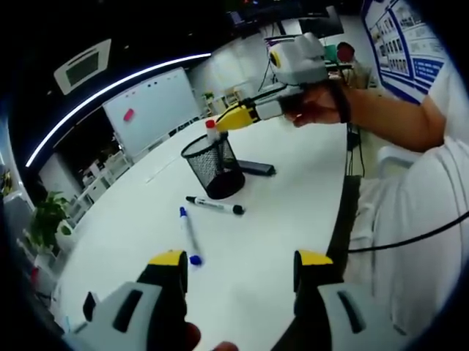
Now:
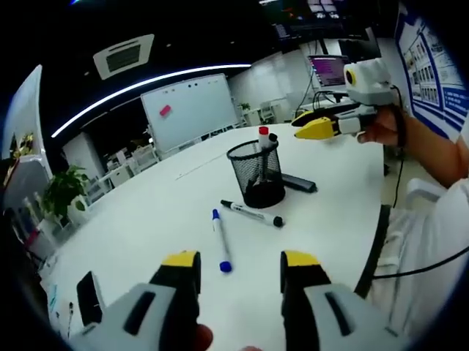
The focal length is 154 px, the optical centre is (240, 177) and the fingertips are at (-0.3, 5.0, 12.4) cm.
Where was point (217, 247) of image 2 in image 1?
[187, 243]
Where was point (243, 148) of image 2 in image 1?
[196, 145]
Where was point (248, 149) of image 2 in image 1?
[200, 144]
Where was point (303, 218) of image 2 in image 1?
[264, 202]
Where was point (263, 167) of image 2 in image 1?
[218, 158]
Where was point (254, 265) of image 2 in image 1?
[221, 255]
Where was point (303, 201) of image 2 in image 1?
[262, 185]
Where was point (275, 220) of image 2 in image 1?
[234, 209]
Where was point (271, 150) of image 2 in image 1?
[222, 141]
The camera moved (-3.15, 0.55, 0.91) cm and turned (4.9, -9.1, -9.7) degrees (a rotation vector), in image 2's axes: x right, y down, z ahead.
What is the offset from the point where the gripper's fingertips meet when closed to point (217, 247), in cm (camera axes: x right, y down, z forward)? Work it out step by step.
Match in image 1: (187, 243)
Lens distortion: too large to triangulate
Depth by eye ≈ 19.3 cm
Right of the camera ≈ -3.1 cm
Down from the camera ≈ 9.5 cm
Offset = (right, down, depth) - fingertips = (-3.1, 9.5, 19.3) - (-0.3, 5.0, 12.4) = (-2.8, 4.5, 6.9) cm
Would the fingertips close on that exact spot? no
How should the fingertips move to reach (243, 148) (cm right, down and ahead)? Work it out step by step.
Match in image 1: (196, 145)
Lens distortion: too large to triangulate
Depth by eye ≈ 28.6 cm
Right of the camera = (x - centre x) · depth / focal length = (243 - 240) · 28.6 / 154 = 0.6 cm
Down from the camera = (y - centre y) · depth / focal length = (148 - 177) · 28.6 / 154 = -5.4 cm
Offset = (right, down, depth) - fingertips = (0.6, -5.4, 28.6) - (-0.3, 5.0, 12.4) = (0.9, -10.4, 16.2) cm
Would the fingertips close on that exact spot? no
